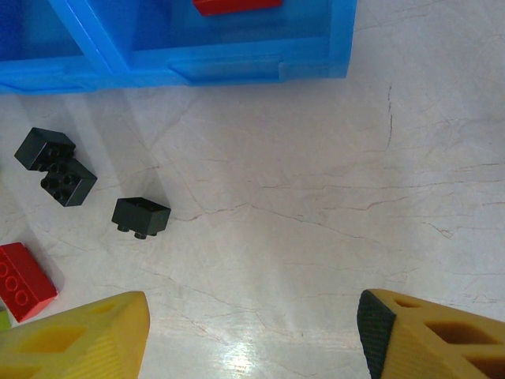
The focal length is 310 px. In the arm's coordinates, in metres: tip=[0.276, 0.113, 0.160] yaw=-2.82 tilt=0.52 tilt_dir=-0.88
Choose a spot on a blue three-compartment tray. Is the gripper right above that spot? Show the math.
Blue three-compartment tray: at (61, 45)
Going straight down, the gripper lands at: (292, 240)
Error right in the image ≈ -0.205 m
Error up in the image ≈ 0.174 m
Image right, in the arm's axes = (cos(yaw), sin(yaw)) = (cos(-2.82), sin(-2.82)) = (-0.949, -0.316)
Image up, in the arm's axes = (-sin(yaw), cos(yaw)) = (0.316, -0.949)
Move = error right * image right + error up * image up = -0.205 * (-0.949, -0.316) + 0.174 * (0.316, -0.949) = (0.250, -0.100) m
New position = tip + move = (0.276, 0.113) + (0.250, -0.100) = (0.526, 0.013) m
Length of the move = sqrt(0.250^2 + (-0.100)^2) = 0.269 m
Lined up (within 0.02 m)? 0.269 >= 0.02, so no
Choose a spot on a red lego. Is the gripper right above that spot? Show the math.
Red lego: at (27, 291)
Going straight down, the gripper lands at: (292, 240)
Error right in the image ≈ -0.230 m
Error up in the image ≈ -0.048 m
Image right, in the arm's axes = (cos(yaw), sin(yaw)) = (cos(-2.82), sin(-2.82)) = (-0.949, -0.316)
Image up, in the arm's axes = (-sin(yaw), cos(yaw)) = (0.316, -0.949)
Move = error right * image right + error up * image up = -0.230 * (-0.949, -0.316) + (-0.048) * (0.316, -0.949) = (0.203, 0.118) m
New position = tip + move = (0.276, 0.113) + (0.203, 0.118) = (0.479, 0.231) m
Length of the move = sqrt(0.203^2 + 0.118^2) = 0.235 m
Lined up (within 0.02 m)? 0.235 >= 0.02, so no
